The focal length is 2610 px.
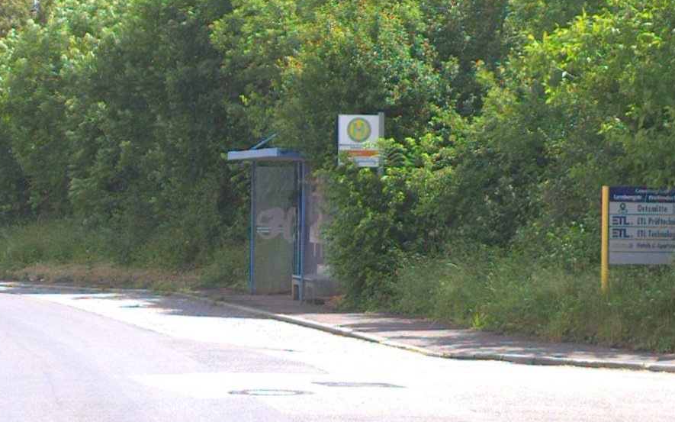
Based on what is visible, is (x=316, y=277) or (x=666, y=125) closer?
(x=666, y=125)

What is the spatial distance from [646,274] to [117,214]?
1519 inches

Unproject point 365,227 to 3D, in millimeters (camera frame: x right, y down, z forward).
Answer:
(496, 296, 45841)

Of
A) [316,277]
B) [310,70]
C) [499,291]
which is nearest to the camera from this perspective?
[499,291]

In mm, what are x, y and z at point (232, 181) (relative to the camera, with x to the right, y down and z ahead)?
(-2482, -690, 61486)

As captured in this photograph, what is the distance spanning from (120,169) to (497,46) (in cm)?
2605

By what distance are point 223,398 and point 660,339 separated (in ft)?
41.0

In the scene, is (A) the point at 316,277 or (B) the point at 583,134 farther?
(A) the point at 316,277

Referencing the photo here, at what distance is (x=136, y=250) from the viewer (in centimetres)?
6791

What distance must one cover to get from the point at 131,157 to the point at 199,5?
1021 centimetres

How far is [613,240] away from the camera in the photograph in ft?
123

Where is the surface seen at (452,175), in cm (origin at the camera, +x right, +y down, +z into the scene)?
(192, -59, 4374)

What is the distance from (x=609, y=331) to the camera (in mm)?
35285

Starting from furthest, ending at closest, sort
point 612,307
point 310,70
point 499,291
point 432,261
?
1. point 310,70
2. point 432,261
3. point 499,291
4. point 612,307

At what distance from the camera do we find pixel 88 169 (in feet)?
245

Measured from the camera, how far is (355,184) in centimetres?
4555

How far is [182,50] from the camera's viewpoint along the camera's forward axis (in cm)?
6259

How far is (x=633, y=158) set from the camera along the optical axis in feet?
124

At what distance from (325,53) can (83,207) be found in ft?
99.5

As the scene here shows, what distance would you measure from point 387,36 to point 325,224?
377 centimetres

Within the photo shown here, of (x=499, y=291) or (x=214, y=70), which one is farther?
(x=214, y=70)

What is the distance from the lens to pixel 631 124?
36648 mm

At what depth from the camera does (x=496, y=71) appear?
47.2 metres
